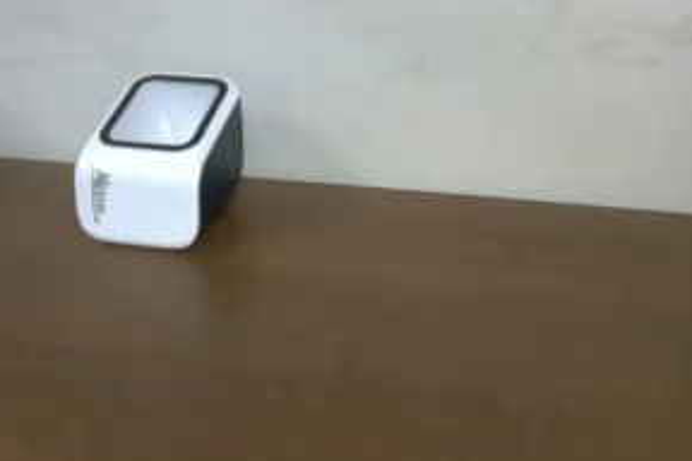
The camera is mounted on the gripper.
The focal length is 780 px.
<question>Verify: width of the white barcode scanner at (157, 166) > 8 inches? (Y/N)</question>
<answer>N</answer>
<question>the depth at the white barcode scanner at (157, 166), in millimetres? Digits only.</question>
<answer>514</answer>
